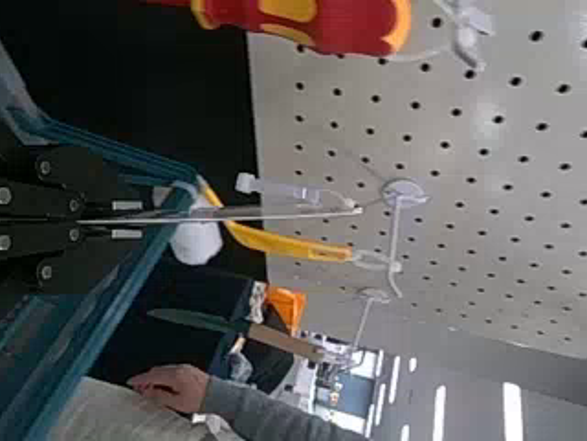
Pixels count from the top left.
<question>Depth estimate for pixel (261,46), please. (Unit: inches) Tell me briefly.</question>
<answer>Maybe 11.3 inches.</answer>
<question>i need the depth for pixel (558,408)
(Unit: inches) Tell me briefly.</question>
<answer>112.7 inches, roughly.</answer>
<question>Tell me the distance from the viewpoint to pixel (288,171). (Unit: inches) Answer in a sentence.</question>
<answer>It's about 14.5 inches away.</answer>
<question>Of pixel (490,373) and pixel (177,105), which sits deeper in the scene? Tell me briefly.</question>
<answer>Pixel (490,373).</answer>
<question>camera to pixel (503,81) longer than camera to pixel (564,234)?</question>
<answer>no</answer>
